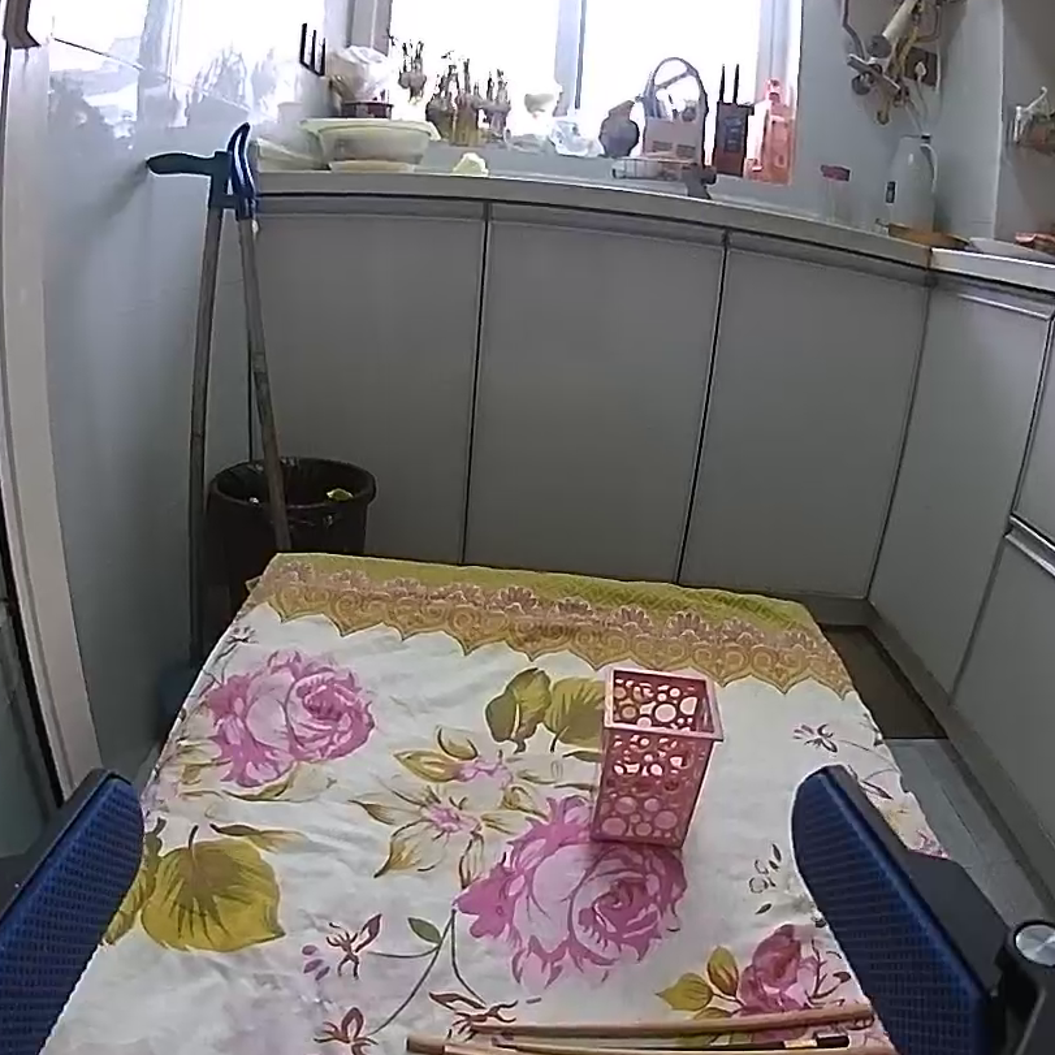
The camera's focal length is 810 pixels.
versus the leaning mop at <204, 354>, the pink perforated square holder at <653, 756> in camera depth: closer
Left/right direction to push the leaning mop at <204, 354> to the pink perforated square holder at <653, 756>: right.
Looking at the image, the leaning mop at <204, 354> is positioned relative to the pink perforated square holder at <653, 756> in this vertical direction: up.
